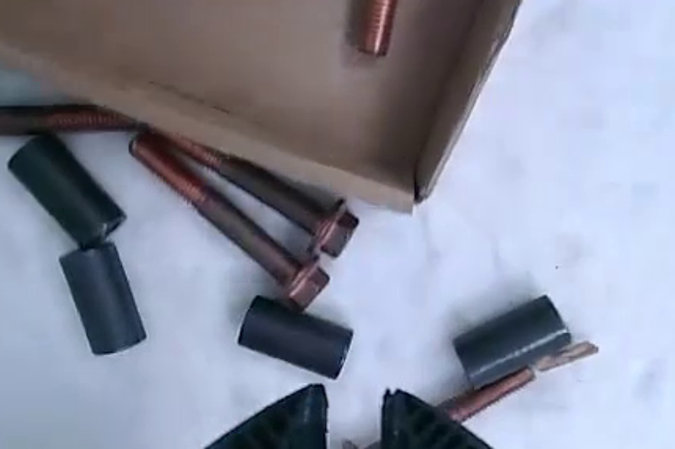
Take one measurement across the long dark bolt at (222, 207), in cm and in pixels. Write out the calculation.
Physical size ≈ 7.1 cm
Edges: (141, 132), (317, 294)
Apparent size = √((317 - 141)² + (294 - 132)²) = 239 px
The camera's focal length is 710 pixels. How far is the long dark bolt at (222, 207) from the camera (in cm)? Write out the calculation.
Distance = focal length · physical size / apparent size = 710 · 7.1 / 239 = 21.1 cm
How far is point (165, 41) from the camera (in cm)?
20.8
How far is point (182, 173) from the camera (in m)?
0.214
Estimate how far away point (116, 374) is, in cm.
23.7
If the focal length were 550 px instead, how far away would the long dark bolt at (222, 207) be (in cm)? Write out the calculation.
Distance = focal length · physical size / apparent size = 550 · 7.1 / 239 = 16.3 cm
